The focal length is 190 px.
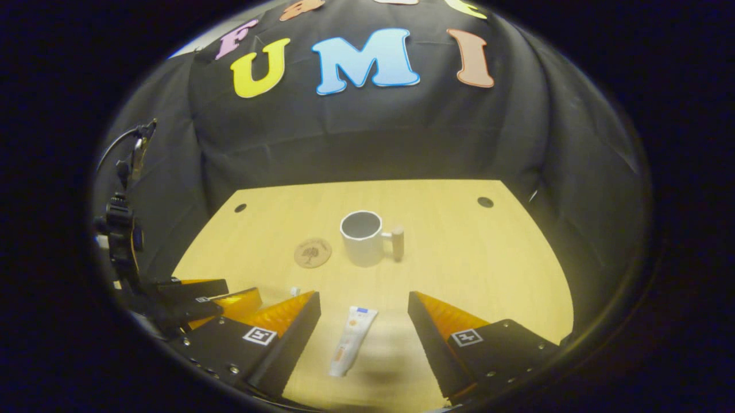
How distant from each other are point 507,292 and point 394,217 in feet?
1.019

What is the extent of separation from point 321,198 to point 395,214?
0.732 ft

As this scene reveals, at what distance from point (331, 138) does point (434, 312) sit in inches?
25.44

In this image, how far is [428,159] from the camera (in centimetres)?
58.1

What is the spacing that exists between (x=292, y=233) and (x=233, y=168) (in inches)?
24.18

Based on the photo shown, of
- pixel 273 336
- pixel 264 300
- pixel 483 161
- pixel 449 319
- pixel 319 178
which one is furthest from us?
pixel 319 178

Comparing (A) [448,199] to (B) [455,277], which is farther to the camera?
(A) [448,199]

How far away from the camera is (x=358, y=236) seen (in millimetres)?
345

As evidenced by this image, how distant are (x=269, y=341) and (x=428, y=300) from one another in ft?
0.363

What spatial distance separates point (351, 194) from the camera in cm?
54.0

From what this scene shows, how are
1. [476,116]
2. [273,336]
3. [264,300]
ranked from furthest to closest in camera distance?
[476,116]
[264,300]
[273,336]

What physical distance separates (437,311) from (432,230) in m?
0.302

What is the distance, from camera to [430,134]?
517 mm

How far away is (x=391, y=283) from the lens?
0.971 ft

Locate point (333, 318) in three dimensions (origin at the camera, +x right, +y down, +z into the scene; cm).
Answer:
(-4.4, 16.3, 25.4)

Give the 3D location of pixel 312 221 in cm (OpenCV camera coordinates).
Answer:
(-12.1, -1.0, 45.2)

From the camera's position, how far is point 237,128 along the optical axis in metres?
0.566

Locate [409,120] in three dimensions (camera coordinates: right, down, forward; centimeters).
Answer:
(14.8, -36.9, 49.8)

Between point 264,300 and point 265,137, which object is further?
point 265,137

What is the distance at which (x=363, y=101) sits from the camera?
0.482m

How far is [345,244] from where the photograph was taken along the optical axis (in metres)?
0.293

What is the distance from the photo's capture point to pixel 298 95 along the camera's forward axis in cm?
48.9
